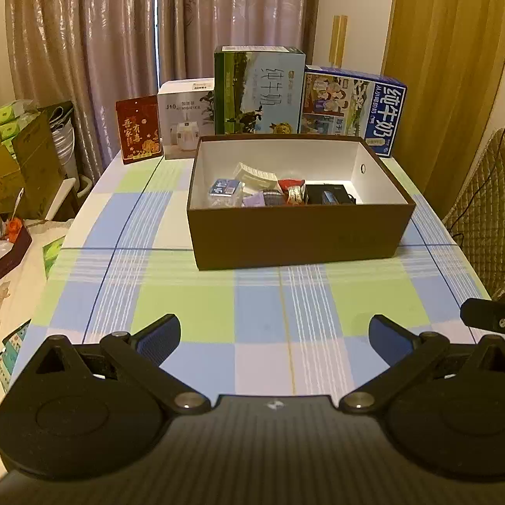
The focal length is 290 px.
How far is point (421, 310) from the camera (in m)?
0.406
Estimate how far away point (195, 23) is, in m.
1.092
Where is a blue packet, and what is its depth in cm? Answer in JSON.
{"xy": [224, 189], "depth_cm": 52.7}
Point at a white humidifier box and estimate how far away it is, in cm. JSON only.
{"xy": [185, 116], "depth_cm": 60.6}
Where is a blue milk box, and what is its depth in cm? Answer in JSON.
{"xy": [352, 105], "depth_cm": 66.1}
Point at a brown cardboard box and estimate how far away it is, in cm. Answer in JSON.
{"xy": [302, 237], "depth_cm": 41.9}
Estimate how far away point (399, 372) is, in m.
0.069
